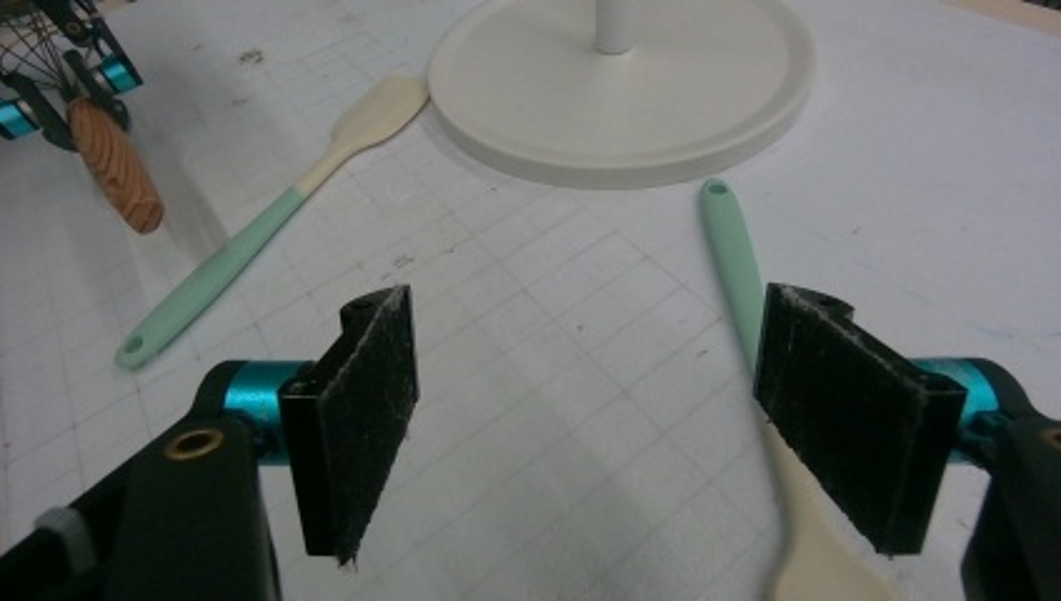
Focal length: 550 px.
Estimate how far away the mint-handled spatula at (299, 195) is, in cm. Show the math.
Physical size ~ 20.7 cm
Edge pixels: (128, 367), (415, 80)
Size in pixels = sqrt((415 - 128)**2 + (367 - 80)**2) = 406 px
Depth = focal length * physical size / size in pixels = 550 * 20.7 / 406 = 28.0 cm
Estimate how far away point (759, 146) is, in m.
0.246
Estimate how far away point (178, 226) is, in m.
0.264
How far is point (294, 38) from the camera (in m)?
0.374
